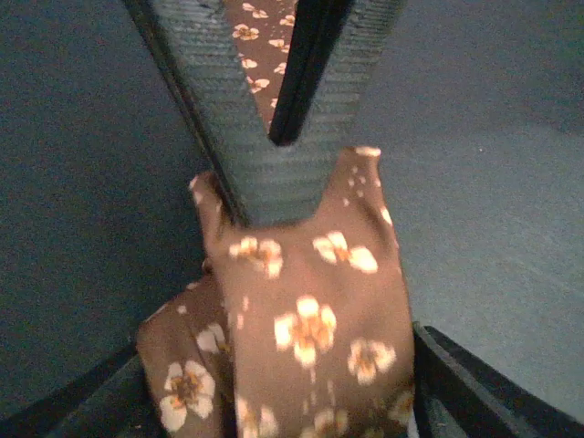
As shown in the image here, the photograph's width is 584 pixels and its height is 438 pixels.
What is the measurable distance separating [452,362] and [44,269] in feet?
0.404

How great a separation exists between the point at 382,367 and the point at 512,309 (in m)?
0.075

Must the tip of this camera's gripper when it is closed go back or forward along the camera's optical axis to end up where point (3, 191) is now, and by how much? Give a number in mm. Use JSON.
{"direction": "forward", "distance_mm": 31}

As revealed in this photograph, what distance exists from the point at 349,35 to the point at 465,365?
0.065 metres

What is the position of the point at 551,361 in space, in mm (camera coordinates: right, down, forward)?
(85, 46, 116)

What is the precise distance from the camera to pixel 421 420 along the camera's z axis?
87 millimetres

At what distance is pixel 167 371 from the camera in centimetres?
7.2

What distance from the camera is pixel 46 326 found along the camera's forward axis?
109 mm

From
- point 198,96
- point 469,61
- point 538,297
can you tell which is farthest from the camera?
point 469,61

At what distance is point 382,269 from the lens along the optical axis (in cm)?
7.9

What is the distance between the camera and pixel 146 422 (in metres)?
0.080

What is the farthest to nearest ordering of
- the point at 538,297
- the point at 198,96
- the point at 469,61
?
1. the point at 469,61
2. the point at 538,297
3. the point at 198,96

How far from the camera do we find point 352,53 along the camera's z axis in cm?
6.2

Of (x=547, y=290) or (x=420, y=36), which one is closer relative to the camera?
(x=547, y=290)

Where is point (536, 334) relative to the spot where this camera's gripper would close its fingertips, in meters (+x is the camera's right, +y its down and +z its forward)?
(0.082, 0.005, 0.024)

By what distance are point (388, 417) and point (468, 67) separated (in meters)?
0.168

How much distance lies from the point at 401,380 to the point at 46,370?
10.0cm

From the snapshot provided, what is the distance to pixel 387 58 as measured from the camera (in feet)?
0.567

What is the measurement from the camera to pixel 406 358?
76 millimetres

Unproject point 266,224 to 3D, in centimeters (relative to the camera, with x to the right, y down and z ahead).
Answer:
(-0.5, 0.0, 6.7)

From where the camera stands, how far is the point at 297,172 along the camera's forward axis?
0.064m

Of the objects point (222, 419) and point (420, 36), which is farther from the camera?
point (420, 36)

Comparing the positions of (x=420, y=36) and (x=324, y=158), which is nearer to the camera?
(x=324, y=158)

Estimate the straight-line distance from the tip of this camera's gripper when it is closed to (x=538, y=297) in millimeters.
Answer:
92

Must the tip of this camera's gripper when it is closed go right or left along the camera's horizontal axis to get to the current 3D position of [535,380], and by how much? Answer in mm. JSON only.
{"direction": "right", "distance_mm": 77}

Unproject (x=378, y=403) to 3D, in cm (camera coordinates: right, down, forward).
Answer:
(1.8, 3.7, 7.3)

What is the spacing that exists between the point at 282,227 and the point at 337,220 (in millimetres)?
14
